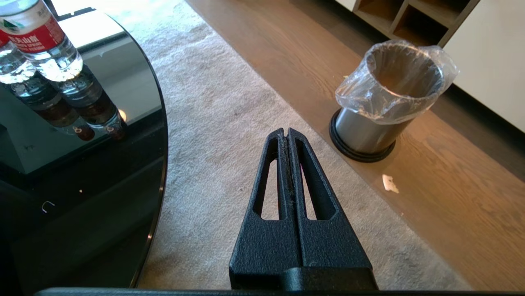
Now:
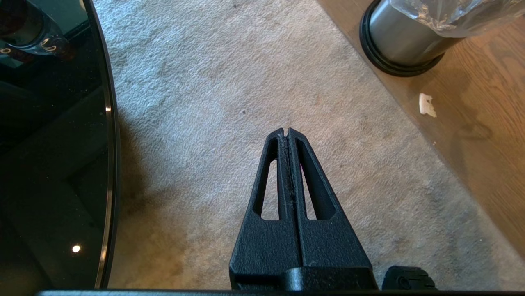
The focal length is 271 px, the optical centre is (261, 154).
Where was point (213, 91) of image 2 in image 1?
[216, 173]
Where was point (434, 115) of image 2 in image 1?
[397, 191]
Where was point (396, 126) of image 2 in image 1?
[368, 200]
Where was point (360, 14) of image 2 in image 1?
[328, 119]
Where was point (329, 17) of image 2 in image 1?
[306, 121]
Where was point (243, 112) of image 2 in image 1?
[241, 190]
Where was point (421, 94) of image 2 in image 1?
[384, 175]
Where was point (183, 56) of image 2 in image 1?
[194, 148]
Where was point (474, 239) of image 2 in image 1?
out of view
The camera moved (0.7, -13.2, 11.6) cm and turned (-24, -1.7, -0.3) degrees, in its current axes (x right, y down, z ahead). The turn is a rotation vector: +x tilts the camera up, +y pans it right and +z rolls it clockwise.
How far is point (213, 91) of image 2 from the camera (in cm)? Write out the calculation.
In image 1: (216, 173)
Lens distortion: small
Without the rotation = (216, 173) rotated by (24, 1.7, 0.3) degrees = (222, 55)
Disparity in y = 55 - 91 = -36 px
Pixels from centre = 55 - 154 = -99 px
Depth = (focal length · move down - pixels from centre · move ahead) / disparity = (271 · (-13.2) - (-99) · 11.6) / (-36) = (-3577.2 - (-1148.4)) / (-36) = -2428.8 / (-36) = 67.5 cm
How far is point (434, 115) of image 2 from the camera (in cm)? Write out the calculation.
In image 1: (397, 191)
Lens distortion: small
Without the rotation = (397, 191) rotated by (24, 1.7, 0.3) degrees = (412, 76)
Disparity in y = 76 - 115 = -39 px
Pixels from centre = 76 - 154 = -78 px
Depth = (focal length · move down - pixels from centre · move ahead) / disparity = (271 · (-13.2) - (-78) · 11.6) / (-39) = (-3577.2 - (-904.8)) / (-39) = -2672.4 / (-39) = 68.5 cm
